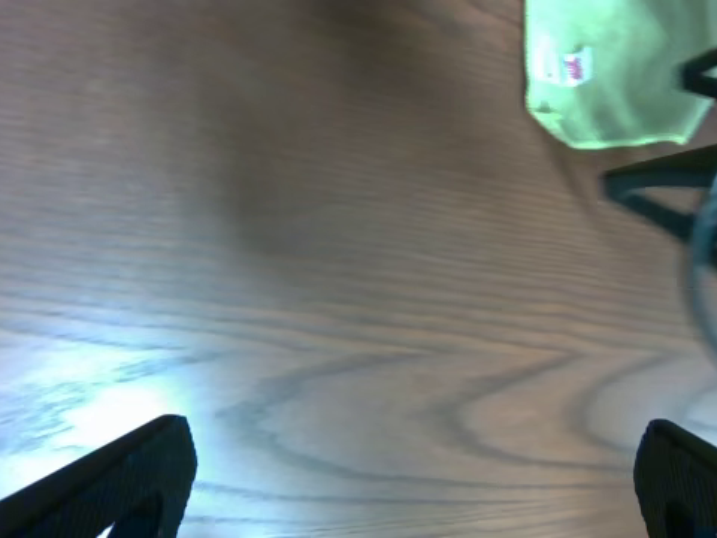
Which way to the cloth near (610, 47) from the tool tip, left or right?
Right

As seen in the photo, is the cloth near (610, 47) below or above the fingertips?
Above

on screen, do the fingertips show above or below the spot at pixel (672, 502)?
Above

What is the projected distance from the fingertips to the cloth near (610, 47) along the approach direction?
27.3 cm

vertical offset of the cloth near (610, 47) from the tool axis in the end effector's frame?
Up: 6.4 cm

